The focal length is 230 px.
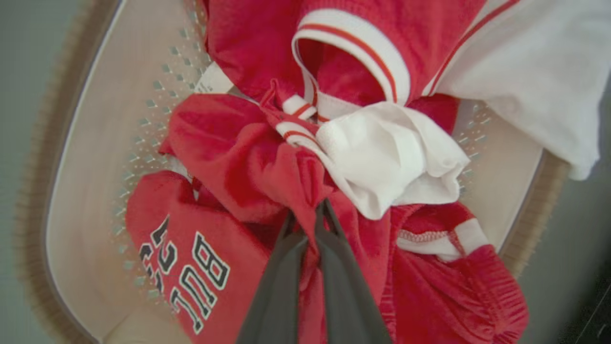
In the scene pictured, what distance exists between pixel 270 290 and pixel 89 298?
13.4 cm

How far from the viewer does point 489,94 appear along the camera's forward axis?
0.441 ft

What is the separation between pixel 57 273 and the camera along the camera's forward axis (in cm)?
11.8

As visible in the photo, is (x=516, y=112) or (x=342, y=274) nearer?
(x=342, y=274)

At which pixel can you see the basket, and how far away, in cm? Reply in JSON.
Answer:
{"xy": [96, 143], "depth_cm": 12.5}

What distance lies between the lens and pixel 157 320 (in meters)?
0.141

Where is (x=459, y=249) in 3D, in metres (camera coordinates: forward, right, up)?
(0.125, 0.084, -0.036)

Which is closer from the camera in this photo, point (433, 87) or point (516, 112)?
point (516, 112)

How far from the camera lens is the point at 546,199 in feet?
0.350

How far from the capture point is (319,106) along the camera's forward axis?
0.503 feet

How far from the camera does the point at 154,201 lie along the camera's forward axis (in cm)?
13.2

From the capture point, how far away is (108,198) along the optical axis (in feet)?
0.471

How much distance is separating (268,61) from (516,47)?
14.8 centimetres

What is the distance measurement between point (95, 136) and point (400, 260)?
18.4 cm

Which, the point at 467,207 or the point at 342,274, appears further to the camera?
the point at 467,207

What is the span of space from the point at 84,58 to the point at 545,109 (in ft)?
0.743

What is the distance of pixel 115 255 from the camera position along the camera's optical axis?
0.149 m

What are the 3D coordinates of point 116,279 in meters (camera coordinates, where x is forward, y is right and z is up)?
(0.142, -0.119, -0.061)
